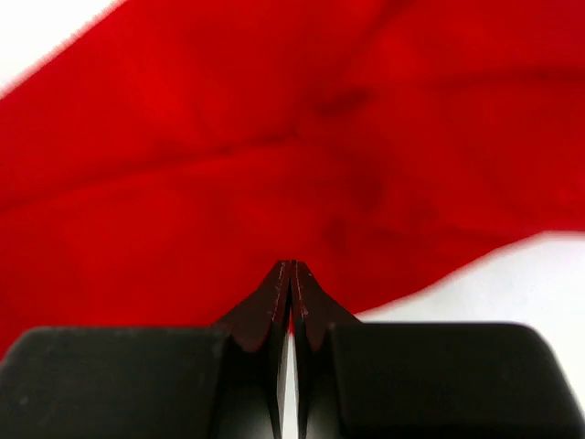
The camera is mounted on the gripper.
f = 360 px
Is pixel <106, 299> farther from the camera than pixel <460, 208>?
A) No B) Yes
B
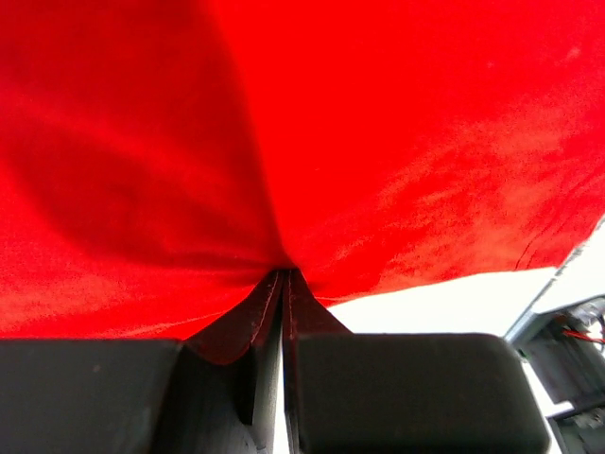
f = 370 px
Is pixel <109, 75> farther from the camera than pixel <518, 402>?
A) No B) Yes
B
